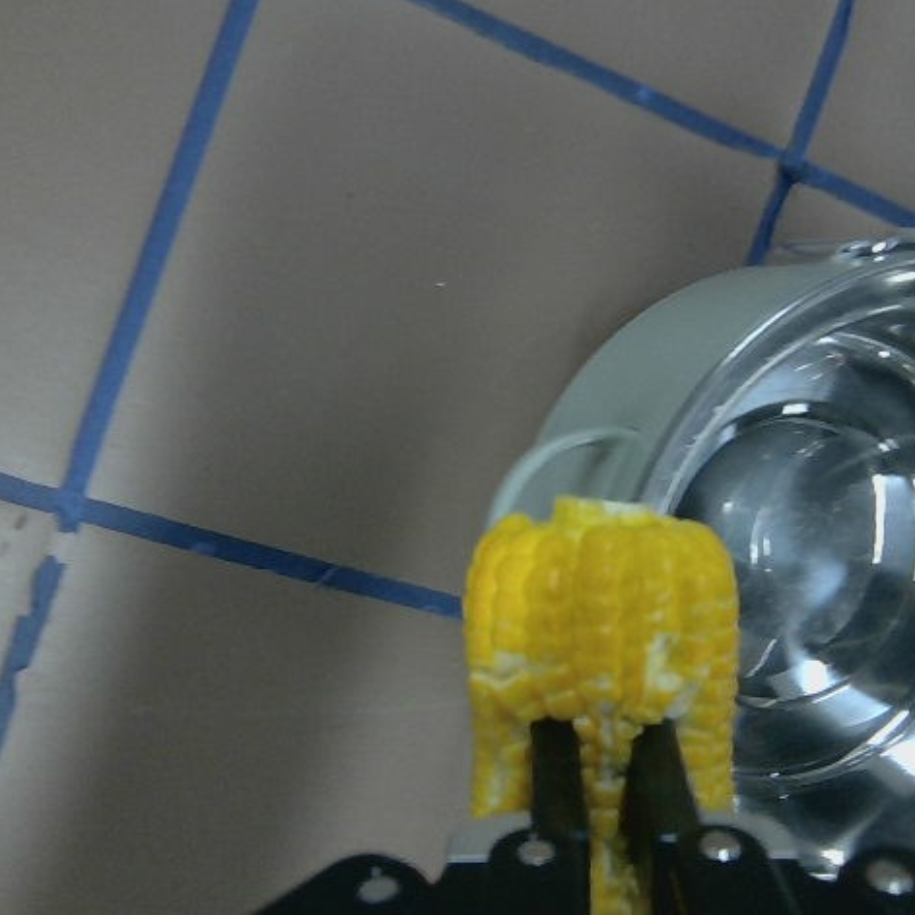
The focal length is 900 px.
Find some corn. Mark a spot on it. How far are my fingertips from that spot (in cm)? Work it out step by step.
Where the fingertips would meet: at (599, 775), depth ≈ 16.0 cm
Corn: at (599, 609), depth ≈ 15.2 cm
Ahead = object depth - fingertip depth = 15.2 - 16.0 = -0.8 cm
Right of the fingertips ≈ -0.1 cm
Down from the fingertips ≈ -3.1 cm
Straight-line distance = √(ahead² + right² + down²) = √((-0.8)² + (-0.1)² + (-3.1)²) = 3.2 cm
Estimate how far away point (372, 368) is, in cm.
37.6
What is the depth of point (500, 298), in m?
0.387
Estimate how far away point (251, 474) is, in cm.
36.7
